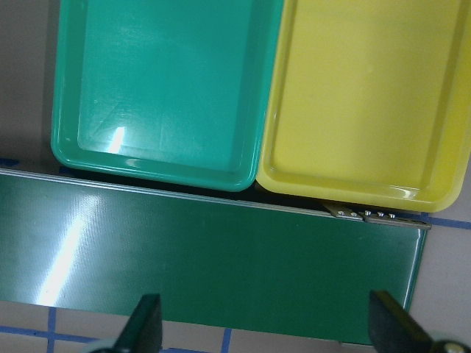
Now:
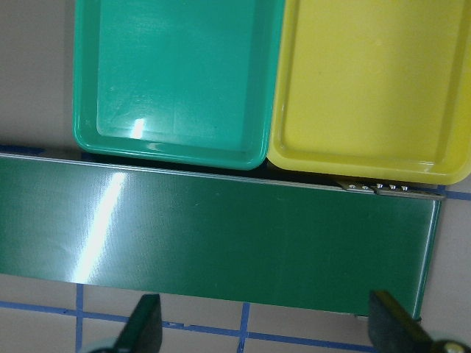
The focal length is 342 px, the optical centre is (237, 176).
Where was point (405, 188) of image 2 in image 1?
[392, 216]
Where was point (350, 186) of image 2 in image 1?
[339, 212]
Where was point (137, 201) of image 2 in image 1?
[119, 222]
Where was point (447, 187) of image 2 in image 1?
[430, 214]
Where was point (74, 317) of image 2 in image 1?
[45, 339]
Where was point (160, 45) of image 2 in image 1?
[148, 59]
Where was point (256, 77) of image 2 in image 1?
[247, 97]
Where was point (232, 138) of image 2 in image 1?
[221, 158]
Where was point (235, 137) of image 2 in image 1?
[223, 157]
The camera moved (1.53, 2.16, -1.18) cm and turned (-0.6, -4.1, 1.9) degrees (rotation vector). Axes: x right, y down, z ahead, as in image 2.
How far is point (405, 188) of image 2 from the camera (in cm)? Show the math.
In image 1: (392, 216)
Lens distortion: small
With the camera's turn undone = (392, 216) rotated by (0.6, 4.1, -1.9) degrees = (424, 208)
Shift in y = 208 - 188 = 20 px
Pixels from centre = 208 - 176 = 32 px
Depth = (focal length * move down - pixels from centre * move ahead) / shift = (342 * 2.16 - 32 * (-1.18)) / 20 = (738.72 - (-37.76)) / 20 = 776.48 / 20 = 38.8 cm
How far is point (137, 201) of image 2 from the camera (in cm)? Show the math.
In image 1: (119, 222)
Lens distortion: small
With the camera's turn undone = (119, 222) rotated by (0.6, 4.1, -1.9) degrees = (147, 221)
Shift in y = 221 - 201 = 20 px
Pixels from centre = 221 - 176 = 45 px
Depth = (focal length * move down - pixels from centre * move ahead) / shift = (342 * 2.16 - 45 * (-1.18)) / 20 = (738.72 - (-53.1)) / 20 = 791.82 / 20 = 39.6 cm
